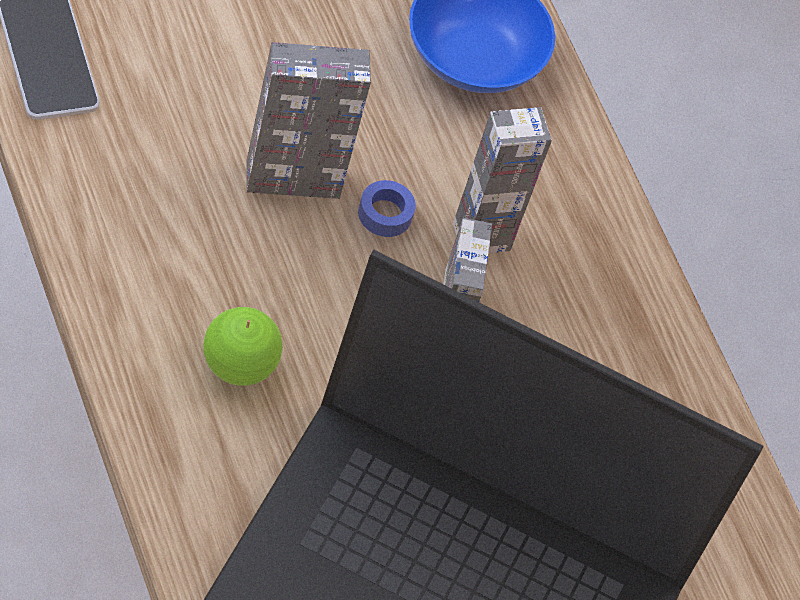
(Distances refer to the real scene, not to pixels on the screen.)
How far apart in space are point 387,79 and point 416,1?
8.2 cm

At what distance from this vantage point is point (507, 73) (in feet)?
8.326

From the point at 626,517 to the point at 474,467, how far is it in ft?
0.466

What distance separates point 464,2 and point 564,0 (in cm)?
106.9

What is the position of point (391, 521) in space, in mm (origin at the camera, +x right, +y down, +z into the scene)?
(-7, 192, 2235)

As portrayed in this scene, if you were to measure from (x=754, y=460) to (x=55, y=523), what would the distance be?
1.180m

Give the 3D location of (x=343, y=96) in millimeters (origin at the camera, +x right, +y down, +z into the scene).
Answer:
(-50, -181, 2292)

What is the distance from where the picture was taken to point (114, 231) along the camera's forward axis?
236.3 cm

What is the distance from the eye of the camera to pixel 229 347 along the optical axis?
2.249m

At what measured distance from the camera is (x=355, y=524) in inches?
87.69

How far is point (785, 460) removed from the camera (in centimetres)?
326.1

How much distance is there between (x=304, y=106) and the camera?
2.302m

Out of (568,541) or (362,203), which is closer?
(568,541)

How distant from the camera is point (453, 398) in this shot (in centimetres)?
220.1

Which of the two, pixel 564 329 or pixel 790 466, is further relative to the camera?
pixel 790 466

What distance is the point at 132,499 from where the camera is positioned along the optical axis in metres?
2.218
